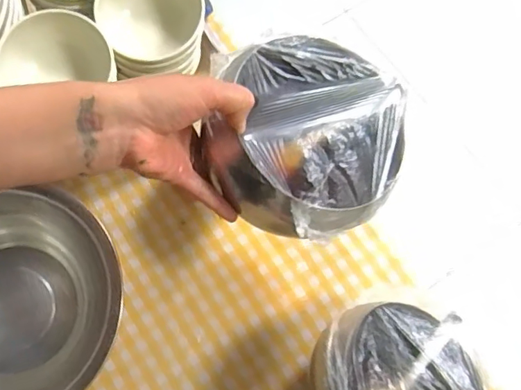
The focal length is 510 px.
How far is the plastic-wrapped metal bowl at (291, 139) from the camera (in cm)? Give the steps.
Edge pixels: (194, 144), (404, 143)
Actual size ≈ 17.8 cm
Size in pixels = √((404 − 194)² + (144 − 143)²) = 210 px
Distance from the camera = focal length × actual size ÷ size in pixels = 510 × 17.8 ÷ 210 = 43.2 cm
